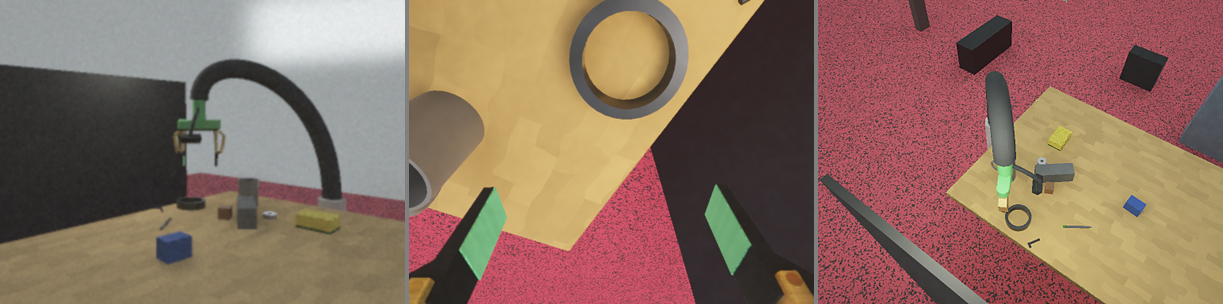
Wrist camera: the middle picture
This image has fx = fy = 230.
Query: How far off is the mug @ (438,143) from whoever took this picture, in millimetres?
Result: 180 mm
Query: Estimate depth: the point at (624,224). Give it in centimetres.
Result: 157.3 cm
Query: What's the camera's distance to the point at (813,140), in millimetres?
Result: 367 mm
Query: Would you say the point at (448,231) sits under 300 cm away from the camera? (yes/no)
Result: yes
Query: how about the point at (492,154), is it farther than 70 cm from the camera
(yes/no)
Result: no
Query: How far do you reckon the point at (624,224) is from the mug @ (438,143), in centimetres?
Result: 149.8 cm
